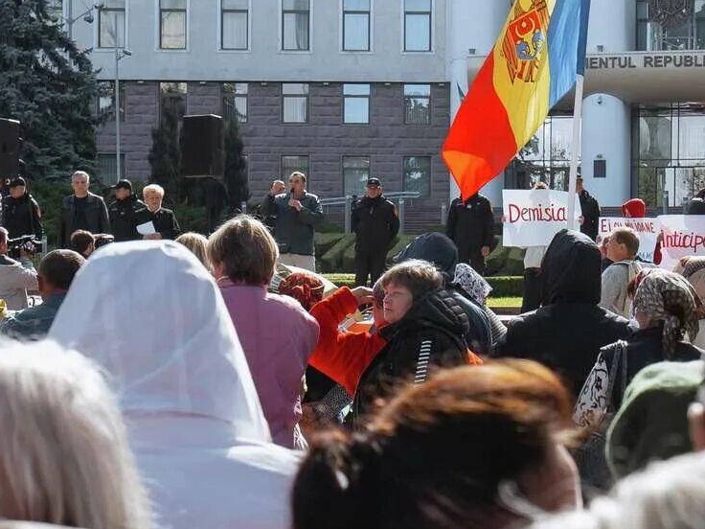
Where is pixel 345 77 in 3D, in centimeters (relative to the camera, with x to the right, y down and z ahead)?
(-23, -597, 5941)

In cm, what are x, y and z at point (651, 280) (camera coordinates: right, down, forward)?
(107, 6, 661)

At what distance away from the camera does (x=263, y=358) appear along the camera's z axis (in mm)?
6882

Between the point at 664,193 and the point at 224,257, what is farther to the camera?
the point at 664,193

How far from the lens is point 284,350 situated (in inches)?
272

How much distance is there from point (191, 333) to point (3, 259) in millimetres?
11152

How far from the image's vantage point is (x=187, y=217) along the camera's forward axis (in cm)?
4843

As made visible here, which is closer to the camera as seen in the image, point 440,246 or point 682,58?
point 440,246

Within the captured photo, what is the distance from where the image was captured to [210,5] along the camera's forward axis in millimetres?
59479

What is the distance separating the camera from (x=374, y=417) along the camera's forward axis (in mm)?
2812

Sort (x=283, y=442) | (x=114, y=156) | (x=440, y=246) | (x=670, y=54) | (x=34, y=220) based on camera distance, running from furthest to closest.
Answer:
(x=114, y=156)
(x=670, y=54)
(x=34, y=220)
(x=440, y=246)
(x=283, y=442)

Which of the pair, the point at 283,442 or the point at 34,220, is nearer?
the point at 283,442

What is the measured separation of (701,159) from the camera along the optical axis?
180 ft

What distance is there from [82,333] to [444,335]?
10.6ft

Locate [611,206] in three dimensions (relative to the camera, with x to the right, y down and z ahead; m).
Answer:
(7.23, -1.62, 51.79)

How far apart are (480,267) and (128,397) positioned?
880 inches

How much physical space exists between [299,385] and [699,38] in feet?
158

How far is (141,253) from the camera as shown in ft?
13.8

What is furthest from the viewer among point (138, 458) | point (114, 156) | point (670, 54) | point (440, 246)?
point (114, 156)

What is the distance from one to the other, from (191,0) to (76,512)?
2262 inches

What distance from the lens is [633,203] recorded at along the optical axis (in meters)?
23.4

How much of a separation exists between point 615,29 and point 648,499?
5261 centimetres

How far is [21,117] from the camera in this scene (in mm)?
47220
